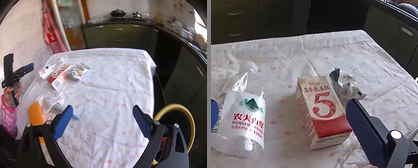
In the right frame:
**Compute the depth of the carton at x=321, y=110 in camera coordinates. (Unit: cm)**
22.0 cm

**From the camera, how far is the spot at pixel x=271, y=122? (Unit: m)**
0.228 m

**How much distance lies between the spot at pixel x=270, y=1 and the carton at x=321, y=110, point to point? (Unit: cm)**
146.6 cm

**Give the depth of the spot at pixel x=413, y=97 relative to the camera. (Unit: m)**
0.347 m

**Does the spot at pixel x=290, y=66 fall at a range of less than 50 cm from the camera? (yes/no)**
Yes

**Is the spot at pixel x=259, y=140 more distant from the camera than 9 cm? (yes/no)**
Yes

